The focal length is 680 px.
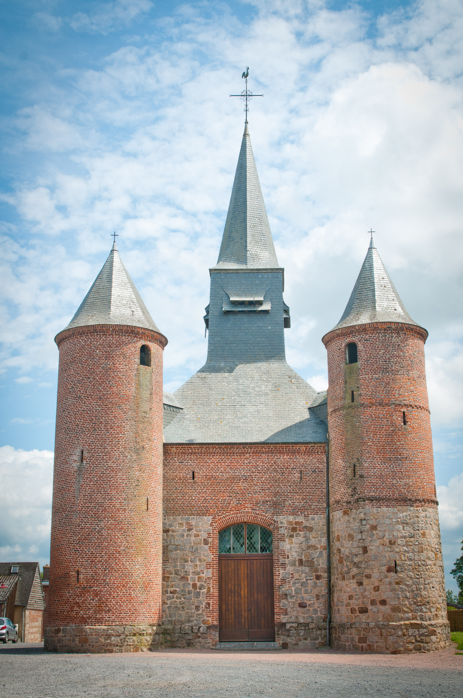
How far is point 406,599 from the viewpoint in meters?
20.0

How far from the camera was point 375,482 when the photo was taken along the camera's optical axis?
21.3 metres

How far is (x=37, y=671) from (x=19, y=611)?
30.1m

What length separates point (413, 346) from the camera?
75.5ft

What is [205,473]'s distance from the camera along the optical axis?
23.3 metres

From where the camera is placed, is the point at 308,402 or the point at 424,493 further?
the point at 308,402

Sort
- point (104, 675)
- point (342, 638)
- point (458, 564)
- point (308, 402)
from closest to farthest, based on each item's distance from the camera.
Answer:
point (104, 675)
point (342, 638)
point (308, 402)
point (458, 564)

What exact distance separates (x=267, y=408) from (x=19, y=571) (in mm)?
27427

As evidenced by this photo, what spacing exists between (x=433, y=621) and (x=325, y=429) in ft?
23.1

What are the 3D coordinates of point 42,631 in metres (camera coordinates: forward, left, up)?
(48.34, 13.37, -19.99)

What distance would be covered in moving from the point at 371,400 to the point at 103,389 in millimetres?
8723

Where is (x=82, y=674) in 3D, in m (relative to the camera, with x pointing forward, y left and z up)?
(14.31, 3.12, -6.81)

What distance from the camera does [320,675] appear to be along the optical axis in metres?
14.1

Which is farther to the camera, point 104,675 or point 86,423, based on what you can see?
point 86,423

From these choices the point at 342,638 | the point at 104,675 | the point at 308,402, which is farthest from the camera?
the point at 308,402

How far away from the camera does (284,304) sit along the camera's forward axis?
1230 inches

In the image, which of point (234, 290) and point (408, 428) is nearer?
point (408, 428)

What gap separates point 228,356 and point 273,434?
5.05 meters

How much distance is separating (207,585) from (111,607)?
3407mm

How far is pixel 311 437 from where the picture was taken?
23.8 meters

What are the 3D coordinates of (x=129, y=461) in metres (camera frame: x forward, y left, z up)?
(21.59, 3.24, -3.56)

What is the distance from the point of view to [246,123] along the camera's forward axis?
36.1 m

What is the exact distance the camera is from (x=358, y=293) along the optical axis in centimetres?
2452
